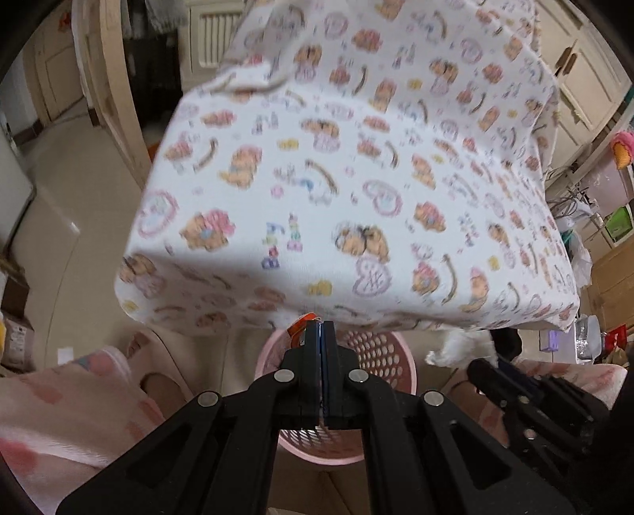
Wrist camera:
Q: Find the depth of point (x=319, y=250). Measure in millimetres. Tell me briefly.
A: I'd say 147 mm.
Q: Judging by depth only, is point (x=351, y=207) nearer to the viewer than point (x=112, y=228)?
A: yes
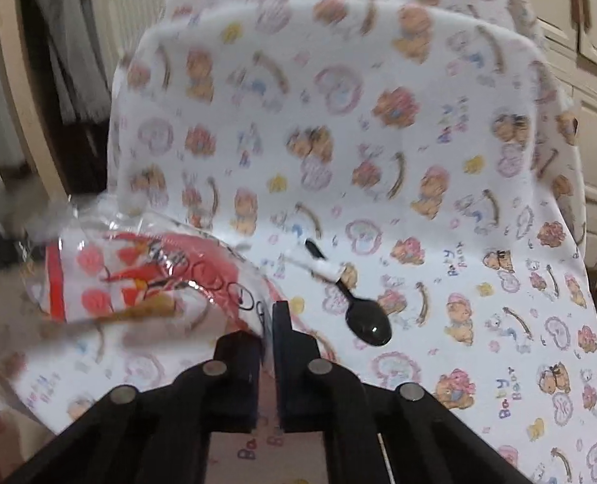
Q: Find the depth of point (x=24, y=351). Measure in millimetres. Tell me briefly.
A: I'd say 157 mm.
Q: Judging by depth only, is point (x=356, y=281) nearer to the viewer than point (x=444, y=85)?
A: no
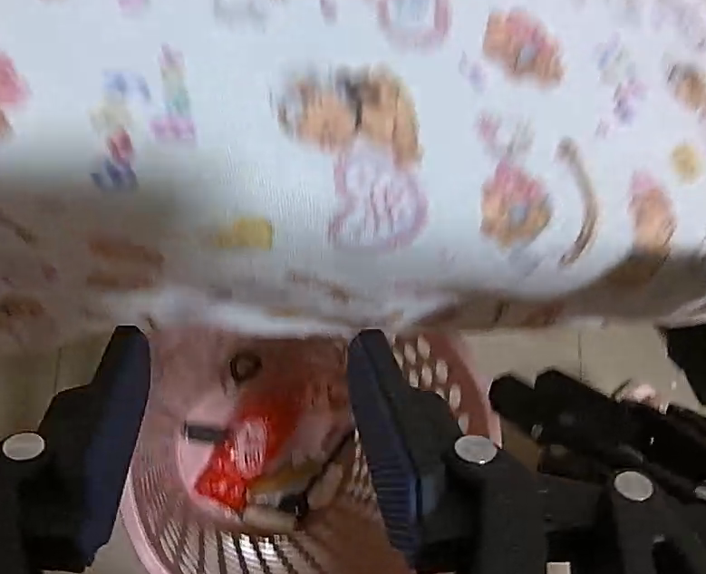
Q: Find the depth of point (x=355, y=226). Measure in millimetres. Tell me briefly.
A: I'd say 135 mm.
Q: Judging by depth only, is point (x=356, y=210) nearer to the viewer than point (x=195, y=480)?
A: yes
